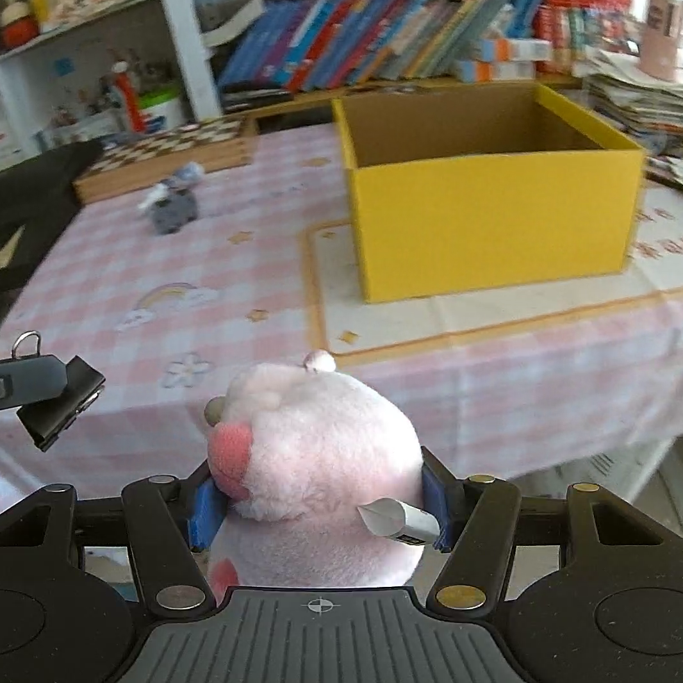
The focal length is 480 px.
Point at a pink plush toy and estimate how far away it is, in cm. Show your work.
Position in the image: (305, 444)
Edges: (213, 477), (420, 472)
Span in pixels = √((420 − 213)² + (477 − 472)²) = 207 px
True span ≈ 4.9 cm
Depth = focal length × true span ÷ span in pixels = 480 × 4.9 ÷ 207 = 11.4 cm
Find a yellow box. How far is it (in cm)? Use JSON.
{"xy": [479, 187], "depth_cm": 30.9}
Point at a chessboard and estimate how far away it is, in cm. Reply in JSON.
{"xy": [219, 143], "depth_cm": 63.6}
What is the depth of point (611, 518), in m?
0.072
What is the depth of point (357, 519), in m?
0.103
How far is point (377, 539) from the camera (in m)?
0.104
